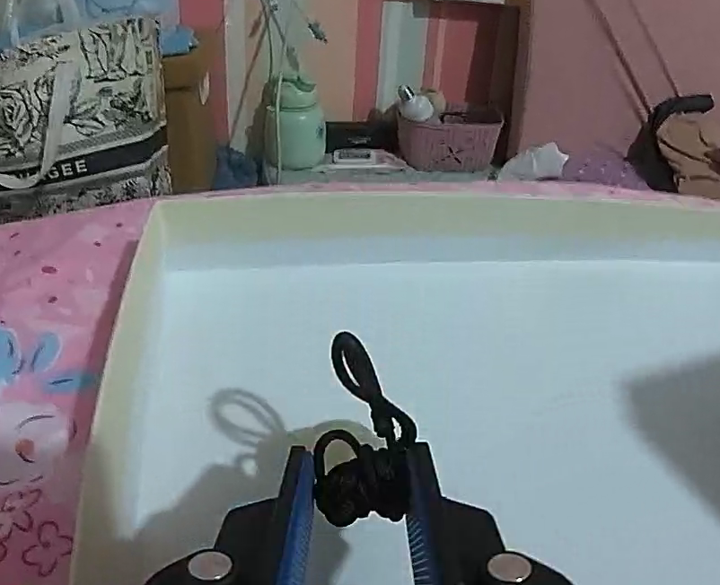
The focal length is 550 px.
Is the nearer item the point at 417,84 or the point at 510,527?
the point at 510,527

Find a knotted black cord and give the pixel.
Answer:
[363, 490]

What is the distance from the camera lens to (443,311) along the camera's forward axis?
0.21m

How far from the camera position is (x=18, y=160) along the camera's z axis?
504 millimetres

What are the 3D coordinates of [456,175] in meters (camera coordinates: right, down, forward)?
(0.180, -0.221, 1.015)

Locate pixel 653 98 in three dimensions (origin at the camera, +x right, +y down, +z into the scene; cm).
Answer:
(59.9, -40.8, 97.7)

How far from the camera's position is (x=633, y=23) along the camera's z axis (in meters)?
0.90

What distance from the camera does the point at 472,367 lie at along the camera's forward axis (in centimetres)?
19.1

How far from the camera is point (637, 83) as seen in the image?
95.7 centimetres

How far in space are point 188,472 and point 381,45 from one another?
3.215 ft

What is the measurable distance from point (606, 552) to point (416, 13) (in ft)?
3.31

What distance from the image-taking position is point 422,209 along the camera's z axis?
0.22 m

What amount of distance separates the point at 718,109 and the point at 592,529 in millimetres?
1247

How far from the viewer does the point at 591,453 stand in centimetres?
16.4

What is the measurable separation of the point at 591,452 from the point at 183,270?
167 mm

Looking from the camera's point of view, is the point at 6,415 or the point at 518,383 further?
the point at 518,383

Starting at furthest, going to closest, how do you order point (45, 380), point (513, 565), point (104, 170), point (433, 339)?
1. point (104, 170)
2. point (433, 339)
3. point (45, 380)
4. point (513, 565)

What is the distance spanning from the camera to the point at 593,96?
95.7 centimetres
